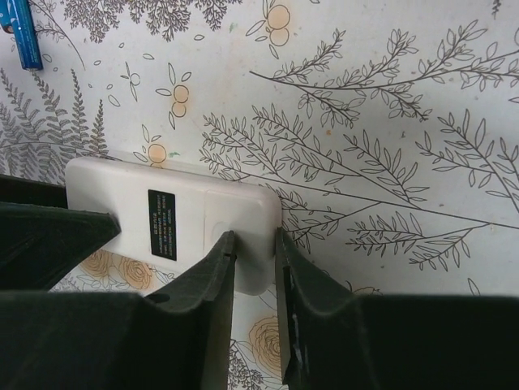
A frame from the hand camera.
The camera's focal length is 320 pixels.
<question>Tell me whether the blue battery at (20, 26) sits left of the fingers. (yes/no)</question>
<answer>Yes</answer>
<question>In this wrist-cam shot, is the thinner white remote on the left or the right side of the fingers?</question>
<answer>Left</answer>
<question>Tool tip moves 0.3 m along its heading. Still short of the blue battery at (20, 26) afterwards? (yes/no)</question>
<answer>No</answer>
